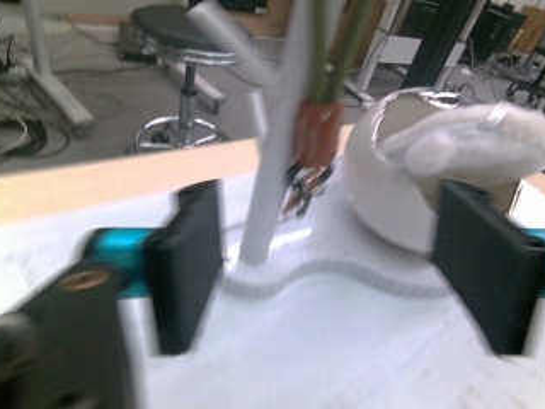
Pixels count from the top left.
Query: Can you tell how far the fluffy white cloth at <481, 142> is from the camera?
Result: Measured from the camera, the fluffy white cloth at <481, 142> is 208 mm away.
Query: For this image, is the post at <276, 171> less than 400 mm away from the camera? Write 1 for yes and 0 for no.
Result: 1
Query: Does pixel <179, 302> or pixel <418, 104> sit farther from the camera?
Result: Between pixel <179, 302> and pixel <418, 104>, the more distant from the lens is pixel <418, 104>.
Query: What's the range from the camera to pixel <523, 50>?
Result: The range from the camera to pixel <523, 50> is 3400 mm.
